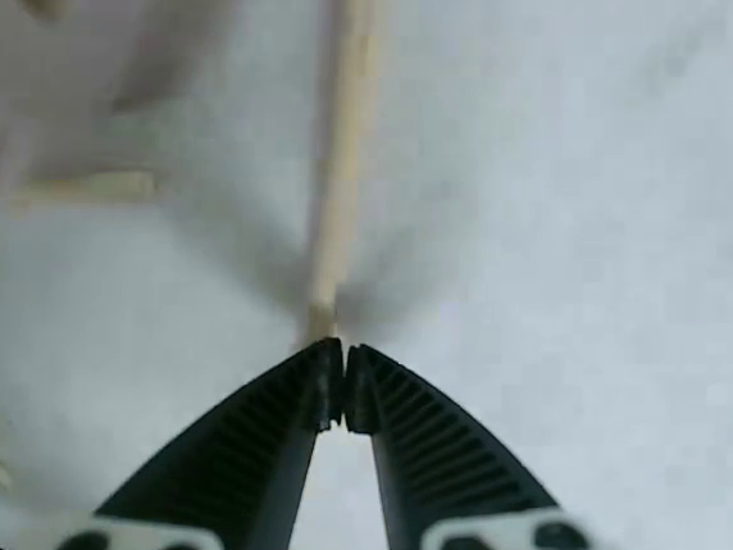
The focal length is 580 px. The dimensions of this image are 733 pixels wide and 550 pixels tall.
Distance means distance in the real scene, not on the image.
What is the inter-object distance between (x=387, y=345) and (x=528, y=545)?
0.06m

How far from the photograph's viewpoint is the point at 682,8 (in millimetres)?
76

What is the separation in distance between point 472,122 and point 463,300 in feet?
0.12

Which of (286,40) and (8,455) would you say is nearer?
(286,40)

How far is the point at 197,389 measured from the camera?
0.489 feet

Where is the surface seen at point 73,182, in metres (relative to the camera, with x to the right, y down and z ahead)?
(-0.057, -0.018, 0.113)

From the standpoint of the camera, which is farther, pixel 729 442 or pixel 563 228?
pixel 729 442

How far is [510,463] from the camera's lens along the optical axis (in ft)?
0.30

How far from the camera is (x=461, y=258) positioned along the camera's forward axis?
109mm

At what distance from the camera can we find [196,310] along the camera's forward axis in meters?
0.13

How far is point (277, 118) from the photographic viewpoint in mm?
98

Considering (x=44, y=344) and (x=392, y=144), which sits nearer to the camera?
(x=392, y=144)

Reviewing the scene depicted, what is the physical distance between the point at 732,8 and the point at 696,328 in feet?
0.20

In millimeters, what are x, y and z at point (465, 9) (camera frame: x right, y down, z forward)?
(14, -37, 81)

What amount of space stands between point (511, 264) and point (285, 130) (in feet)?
0.16

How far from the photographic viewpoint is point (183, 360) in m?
0.14

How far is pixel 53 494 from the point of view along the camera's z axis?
20.7 cm

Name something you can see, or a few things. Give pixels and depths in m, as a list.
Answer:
- single chopstick [342,167]: 0.102 m
